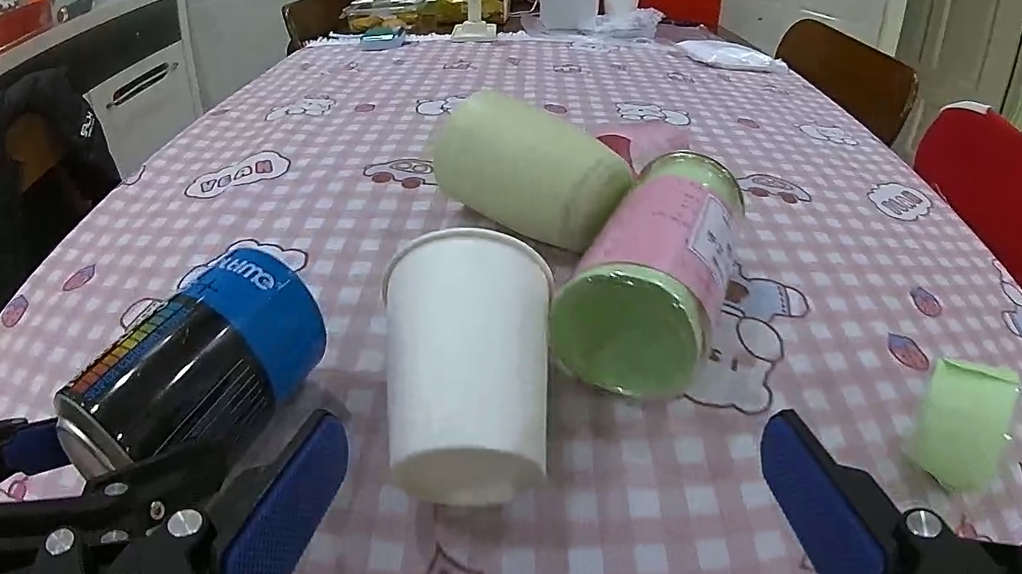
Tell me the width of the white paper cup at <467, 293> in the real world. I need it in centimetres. It measures about 5.8 cm.
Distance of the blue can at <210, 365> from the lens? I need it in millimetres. Close to 147 mm.
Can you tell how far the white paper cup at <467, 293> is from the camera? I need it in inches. That's 7.3 in.
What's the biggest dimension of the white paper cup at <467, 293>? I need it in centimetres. 10.5 cm end to end.
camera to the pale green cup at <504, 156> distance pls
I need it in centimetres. Maybe 28.9 cm.
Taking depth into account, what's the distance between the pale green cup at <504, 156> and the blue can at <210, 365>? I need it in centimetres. Roughly 19.3 cm.
